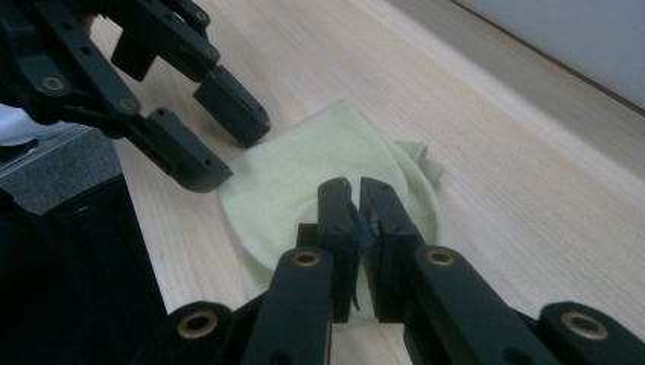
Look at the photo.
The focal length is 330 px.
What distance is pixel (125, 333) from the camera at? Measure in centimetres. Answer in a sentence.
Seen from the camera, pixel (125, 333) lies at a depth of 23.7 centimeters.
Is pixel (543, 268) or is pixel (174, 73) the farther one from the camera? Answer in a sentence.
Looking at pixel (543, 268) and pixel (174, 73), the one further back is pixel (174, 73).
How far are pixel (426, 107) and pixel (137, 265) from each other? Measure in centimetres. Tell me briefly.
The distance of pixel (426, 107) from pixel (137, 265) is about 25.3 centimeters.
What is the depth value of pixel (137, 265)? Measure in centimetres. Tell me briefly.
Judging by eye, pixel (137, 265) is 27.1 centimeters from the camera.
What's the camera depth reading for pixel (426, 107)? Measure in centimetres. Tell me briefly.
Pixel (426, 107) appears at a camera distance of 18.2 centimeters.
